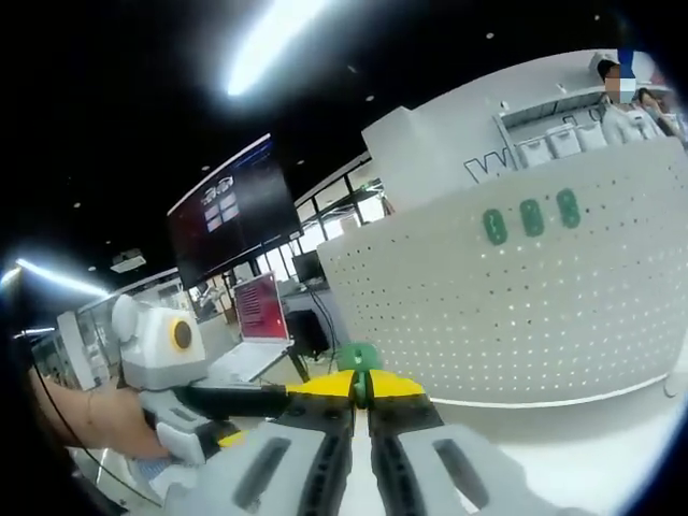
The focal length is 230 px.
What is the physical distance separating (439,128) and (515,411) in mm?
2862

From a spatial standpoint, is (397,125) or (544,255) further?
(397,125)

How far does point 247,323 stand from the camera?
826 millimetres

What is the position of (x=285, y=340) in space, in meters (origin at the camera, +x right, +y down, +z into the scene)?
(-0.240, 0.251, 0.693)

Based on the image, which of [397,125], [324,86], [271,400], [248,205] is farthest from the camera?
[397,125]

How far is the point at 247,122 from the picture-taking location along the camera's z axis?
1.936 metres

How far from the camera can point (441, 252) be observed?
0.992ft

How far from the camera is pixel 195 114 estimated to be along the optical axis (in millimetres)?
1418

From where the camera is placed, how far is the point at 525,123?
150.8 centimetres

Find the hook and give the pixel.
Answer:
(357, 356)

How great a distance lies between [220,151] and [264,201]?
244.0cm

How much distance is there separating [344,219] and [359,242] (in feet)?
13.517

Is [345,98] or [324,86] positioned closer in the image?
[324,86]

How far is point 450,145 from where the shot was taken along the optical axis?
2.267 meters

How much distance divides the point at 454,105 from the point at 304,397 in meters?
3.005

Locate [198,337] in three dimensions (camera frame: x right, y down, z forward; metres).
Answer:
(-0.138, 0.063, 0.153)

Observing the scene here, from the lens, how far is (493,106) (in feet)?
5.772

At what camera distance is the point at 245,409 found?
0.493 ft
